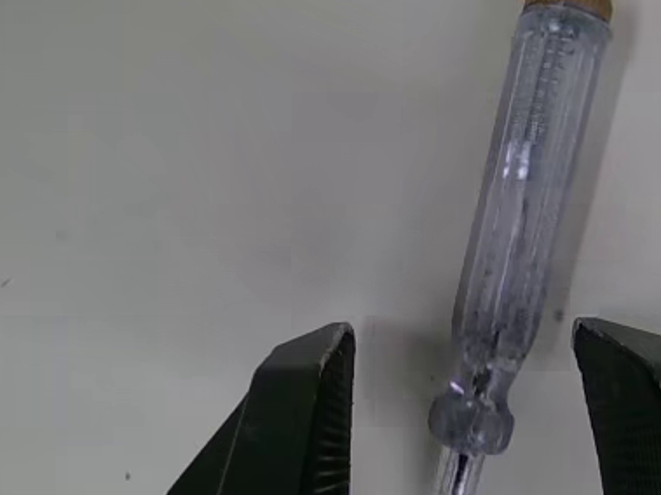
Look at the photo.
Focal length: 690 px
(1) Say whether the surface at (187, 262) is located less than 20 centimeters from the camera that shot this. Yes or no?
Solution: yes
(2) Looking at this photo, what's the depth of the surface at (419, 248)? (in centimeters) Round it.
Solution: about 11 centimeters
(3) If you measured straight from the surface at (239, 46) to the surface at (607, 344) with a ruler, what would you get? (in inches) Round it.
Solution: about 3 inches
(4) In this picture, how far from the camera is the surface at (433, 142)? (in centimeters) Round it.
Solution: about 11 centimeters
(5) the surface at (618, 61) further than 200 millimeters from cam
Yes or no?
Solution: no
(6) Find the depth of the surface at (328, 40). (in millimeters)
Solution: about 111 millimeters
